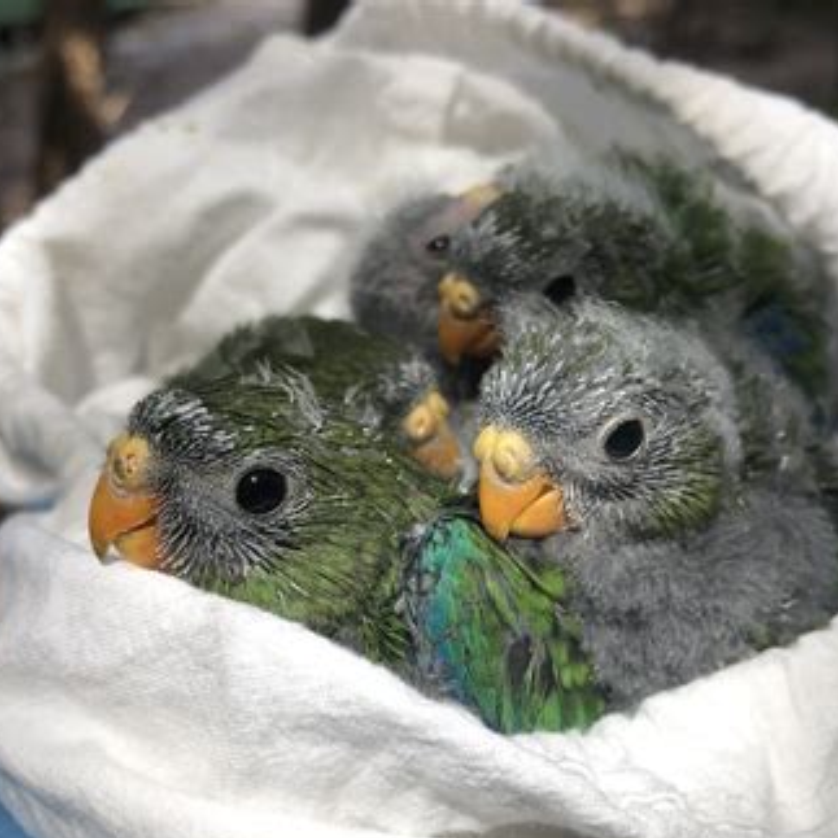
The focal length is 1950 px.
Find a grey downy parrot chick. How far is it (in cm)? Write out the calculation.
Position in the image: (673, 491)
Endpoints: (502, 356), (828, 616)
Apparent size = √((828 - 502)² + (616 - 356)²) = 417 px
Actual size ≈ 5.1 cm
Distance = focal length · actual size / apparent size = 1950 · 5.1 / 417 = 23.8 cm
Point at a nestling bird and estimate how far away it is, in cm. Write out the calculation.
Position in the image: (338, 546)
Endpoints: (131, 426), (603, 696)
Apparent size = √((603 - 131)² + (696 - 426)²) = 544 px
Actual size ≈ 6.4 cm
Distance = focal length · actual size / apparent size = 1950 · 6.4 / 544 = 22.9 cm
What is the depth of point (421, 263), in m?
0.304
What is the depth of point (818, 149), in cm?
30.5
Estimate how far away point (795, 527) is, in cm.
24.8
